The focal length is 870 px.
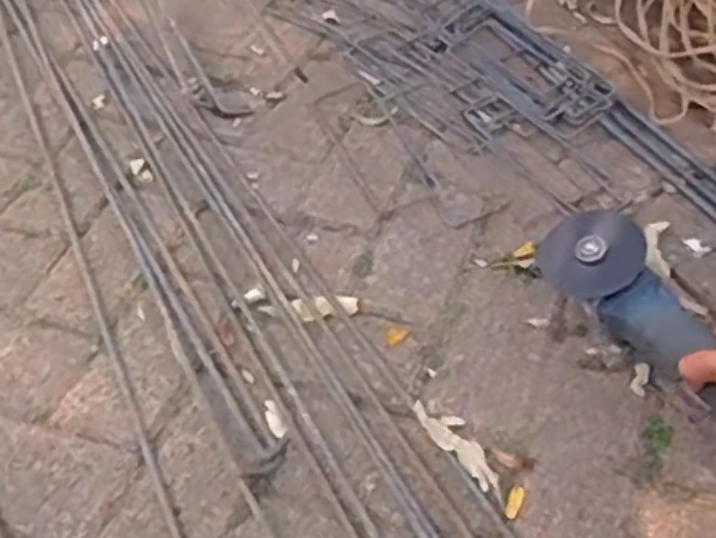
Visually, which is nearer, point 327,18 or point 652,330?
point 652,330

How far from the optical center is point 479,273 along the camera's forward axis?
0.921 m

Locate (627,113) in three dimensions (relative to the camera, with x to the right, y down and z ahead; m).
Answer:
(0.340, -0.196, 1.069)

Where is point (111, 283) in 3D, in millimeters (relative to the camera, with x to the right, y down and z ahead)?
(-255, 15, 928)

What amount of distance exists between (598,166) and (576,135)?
58mm

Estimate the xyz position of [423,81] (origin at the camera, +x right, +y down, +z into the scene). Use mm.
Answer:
(87, -247, 1139)

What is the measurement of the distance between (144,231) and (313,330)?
236 millimetres

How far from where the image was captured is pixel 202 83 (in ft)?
3.686

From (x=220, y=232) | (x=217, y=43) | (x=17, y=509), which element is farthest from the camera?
(x=217, y=43)

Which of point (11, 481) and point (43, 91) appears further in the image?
point (43, 91)

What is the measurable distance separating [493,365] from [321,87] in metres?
0.482

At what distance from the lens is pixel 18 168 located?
105.6 centimetres

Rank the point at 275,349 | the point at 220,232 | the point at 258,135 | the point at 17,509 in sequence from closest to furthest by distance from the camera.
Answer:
1. the point at 17,509
2. the point at 275,349
3. the point at 220,232
4. the point at 258,135

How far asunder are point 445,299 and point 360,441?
7.49 inches

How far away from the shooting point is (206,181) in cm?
102.3

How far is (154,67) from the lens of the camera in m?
1.176

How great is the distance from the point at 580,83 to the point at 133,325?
61.5 centimetres

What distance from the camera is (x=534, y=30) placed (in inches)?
44.92

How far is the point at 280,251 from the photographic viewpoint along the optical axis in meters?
0.943

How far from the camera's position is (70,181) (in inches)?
40.68

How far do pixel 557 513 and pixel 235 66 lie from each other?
2.473 ft

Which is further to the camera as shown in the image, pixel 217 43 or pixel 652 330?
pixel 217 43

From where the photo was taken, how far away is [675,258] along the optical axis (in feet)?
2.979
